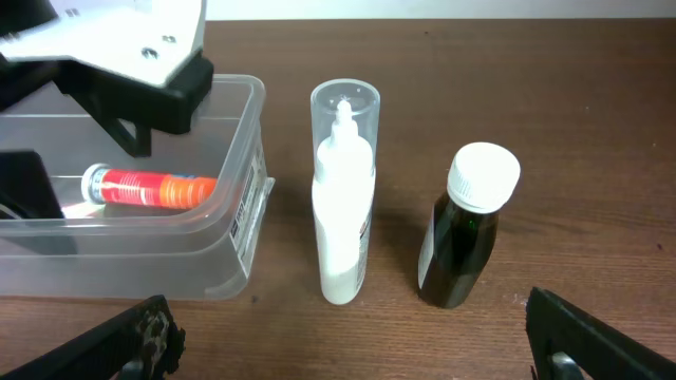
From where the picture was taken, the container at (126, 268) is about 0.187 meters away.
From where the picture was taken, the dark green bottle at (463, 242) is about 0.177 meters away.
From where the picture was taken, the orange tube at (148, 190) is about 0.263 meters away.
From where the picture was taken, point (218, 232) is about 0.169 meters away.
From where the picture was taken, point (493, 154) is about 0.160 meters away.
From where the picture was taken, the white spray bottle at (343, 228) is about 0.169 meters away.
